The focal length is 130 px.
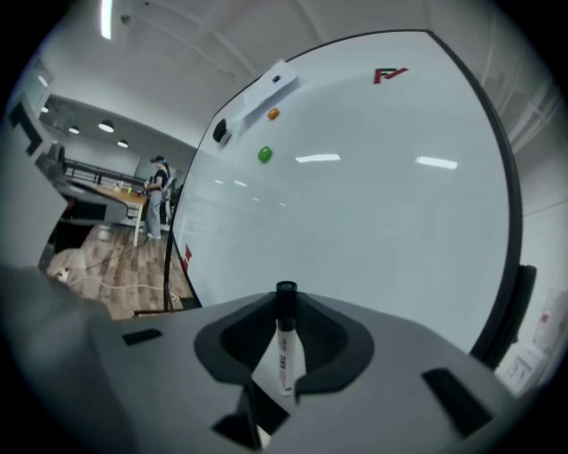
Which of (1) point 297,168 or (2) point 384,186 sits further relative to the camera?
(1) point 297,168

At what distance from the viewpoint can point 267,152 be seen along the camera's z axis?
221 millimetres

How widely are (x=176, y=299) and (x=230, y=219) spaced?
1.600m

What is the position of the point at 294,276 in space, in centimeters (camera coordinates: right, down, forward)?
(1.0, 5.9, 15.4)

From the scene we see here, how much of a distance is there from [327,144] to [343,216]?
10.3cm

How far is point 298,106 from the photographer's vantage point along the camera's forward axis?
20.9 centimetres

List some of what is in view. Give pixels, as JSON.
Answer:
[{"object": "whiteboard marker", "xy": [282, 359]}]

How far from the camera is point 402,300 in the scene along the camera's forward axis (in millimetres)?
85

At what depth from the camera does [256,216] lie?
21.6cm

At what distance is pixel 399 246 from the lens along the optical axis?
9.6 centimetres

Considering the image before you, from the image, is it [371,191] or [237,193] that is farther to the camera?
[237,193]

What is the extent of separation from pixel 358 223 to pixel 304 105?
239 millimetres

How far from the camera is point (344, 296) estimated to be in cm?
11.6

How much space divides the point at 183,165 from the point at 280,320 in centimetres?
532.1

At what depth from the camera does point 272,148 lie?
0.741 feet

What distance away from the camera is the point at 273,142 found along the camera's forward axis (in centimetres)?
22.8

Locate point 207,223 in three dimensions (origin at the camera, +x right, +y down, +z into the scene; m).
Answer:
(-0.222, -0.011, 0.347)

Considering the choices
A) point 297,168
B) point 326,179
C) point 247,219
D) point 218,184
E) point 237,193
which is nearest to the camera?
point 326,179
